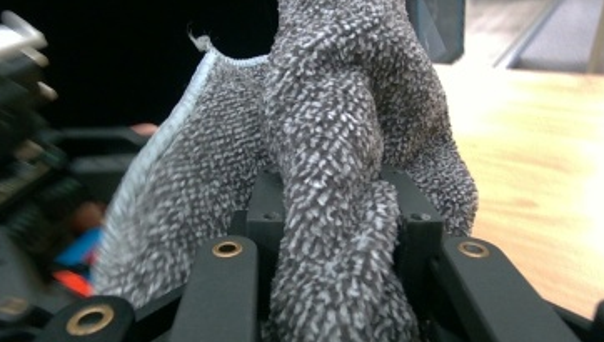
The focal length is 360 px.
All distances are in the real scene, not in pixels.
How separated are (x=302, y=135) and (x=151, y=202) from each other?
0.174ft

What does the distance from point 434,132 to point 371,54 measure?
1.44 inches

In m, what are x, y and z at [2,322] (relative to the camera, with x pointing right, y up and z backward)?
(-0.090, -0.046, -0.108)

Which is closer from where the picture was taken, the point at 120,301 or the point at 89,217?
the point at 120,301

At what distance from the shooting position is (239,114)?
0.12 m

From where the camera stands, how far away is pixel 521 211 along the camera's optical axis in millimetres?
283

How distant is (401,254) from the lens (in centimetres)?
7.6

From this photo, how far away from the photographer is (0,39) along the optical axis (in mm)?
130

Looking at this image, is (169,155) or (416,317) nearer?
(416,317)

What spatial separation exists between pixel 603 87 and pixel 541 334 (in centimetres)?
46.6

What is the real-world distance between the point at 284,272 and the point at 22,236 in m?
0.13

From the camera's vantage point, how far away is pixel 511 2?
2.57m

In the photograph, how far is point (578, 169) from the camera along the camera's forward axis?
0.31 meters

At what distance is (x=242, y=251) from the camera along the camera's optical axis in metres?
0.07

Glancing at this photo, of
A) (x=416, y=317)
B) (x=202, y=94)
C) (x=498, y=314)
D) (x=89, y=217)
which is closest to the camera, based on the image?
(x=498, y=314)

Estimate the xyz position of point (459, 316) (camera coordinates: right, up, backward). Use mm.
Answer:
(28, -26, -65)

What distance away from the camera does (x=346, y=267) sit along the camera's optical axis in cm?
6.8

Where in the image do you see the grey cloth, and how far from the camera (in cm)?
[347, 137], 7.9 cm
